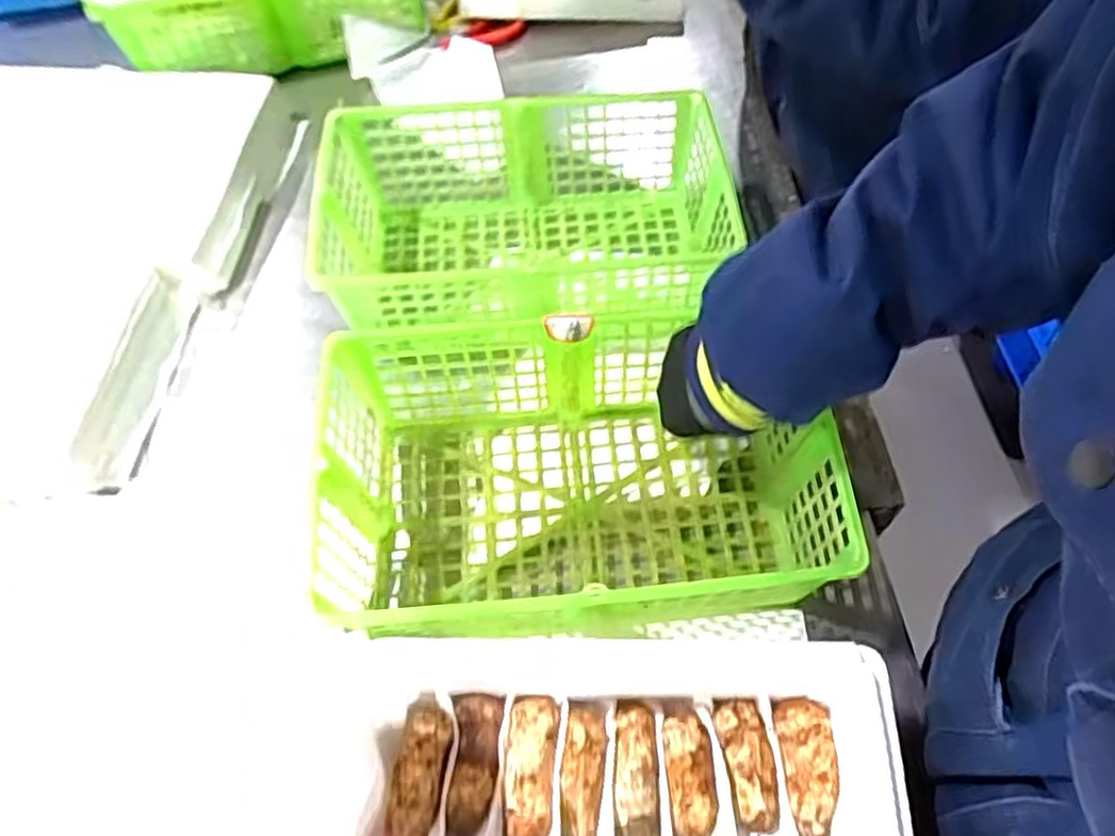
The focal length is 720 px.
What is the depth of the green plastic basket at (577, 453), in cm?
51.8
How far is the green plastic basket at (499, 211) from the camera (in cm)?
62.8
